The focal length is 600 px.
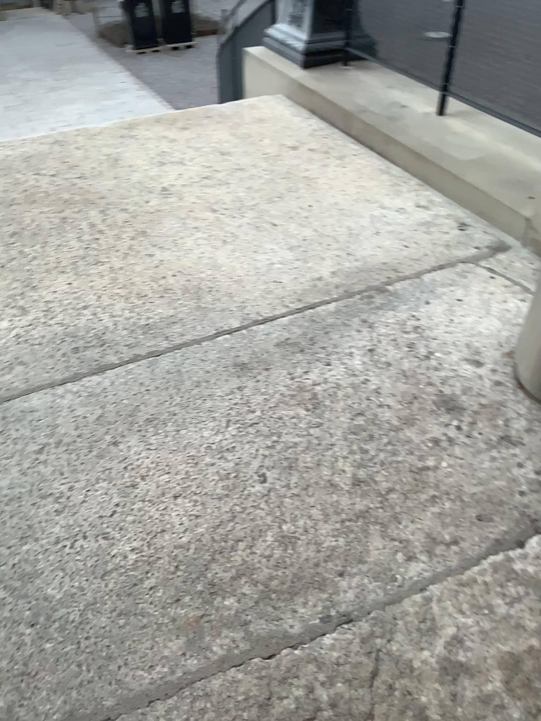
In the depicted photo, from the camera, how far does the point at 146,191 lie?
316cm

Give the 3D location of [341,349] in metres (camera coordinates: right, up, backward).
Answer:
(0.26, 0.01, -2.14)

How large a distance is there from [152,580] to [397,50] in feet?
11.7

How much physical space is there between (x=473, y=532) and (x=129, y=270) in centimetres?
172

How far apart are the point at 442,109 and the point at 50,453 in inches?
114

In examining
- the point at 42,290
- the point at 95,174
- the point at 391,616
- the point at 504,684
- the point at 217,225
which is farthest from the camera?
the point at 95,174

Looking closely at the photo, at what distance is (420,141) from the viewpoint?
3.23 m

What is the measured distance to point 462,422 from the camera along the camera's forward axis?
1.86m

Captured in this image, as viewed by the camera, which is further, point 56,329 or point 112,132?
point 112,132

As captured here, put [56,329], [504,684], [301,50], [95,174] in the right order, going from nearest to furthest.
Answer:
1. [504,684]
2. [56,329]
3. [95,174]
4. [301,50]

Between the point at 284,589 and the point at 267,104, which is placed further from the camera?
the point at 267,104

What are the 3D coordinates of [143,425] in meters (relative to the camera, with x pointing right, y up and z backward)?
(-0.39, -0.23, -1.86)

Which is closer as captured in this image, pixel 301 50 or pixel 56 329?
pixel 56 329

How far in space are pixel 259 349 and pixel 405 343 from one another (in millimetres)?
530

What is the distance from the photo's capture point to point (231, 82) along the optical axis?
462cm

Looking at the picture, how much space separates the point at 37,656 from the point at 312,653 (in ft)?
2.03

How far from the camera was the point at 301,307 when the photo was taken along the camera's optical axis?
2334 mm

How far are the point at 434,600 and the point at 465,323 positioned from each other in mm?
1129

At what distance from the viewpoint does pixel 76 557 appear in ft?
4.96

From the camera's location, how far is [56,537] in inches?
61.3

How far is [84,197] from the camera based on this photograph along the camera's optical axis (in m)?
3.12

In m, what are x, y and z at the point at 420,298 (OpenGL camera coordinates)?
(0.60, 0.22, -2.37)

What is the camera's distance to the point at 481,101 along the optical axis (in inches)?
125
